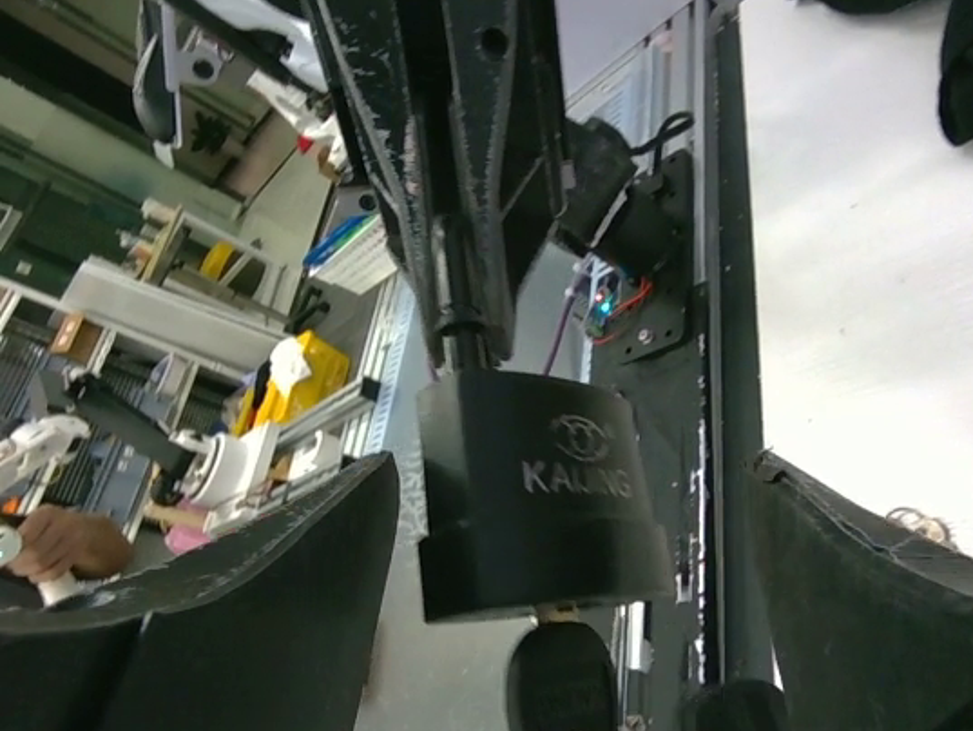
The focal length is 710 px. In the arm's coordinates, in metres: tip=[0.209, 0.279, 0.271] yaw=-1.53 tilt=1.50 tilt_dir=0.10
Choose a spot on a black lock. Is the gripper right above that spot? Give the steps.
Black lock: pixel (537, 492)
Going straight down, the gripper lands at: (570, 464)
Gap right in the image ≈ 0.003 m
Gap up in the image ≈ -0.010 m
Image right, in the arm's axes = (cos(yaw), sin(yaw)) = (cos(-1.53), sin(-1.53)) = (0.041, -0.999)
Image up, in the arm's axes = (-sin(yaw), cos(yaw)) = (0.999, 0.041)
Move = gap right × image right + gap up × image up = 0.003 × (0.041, -0.999) + (-0.010) × (0.999, 0.041) = (-0.010, -0.003) m
New position = tip + move = (0.209, 0.279) + (-0.010, -0.003) = (0.199, 0.276) m
Length of the move = √((-0.010)² + (-0.003)²) = 0.010 m
Lined up (within 0.02 m)? 0.010 < 0.02, so yes
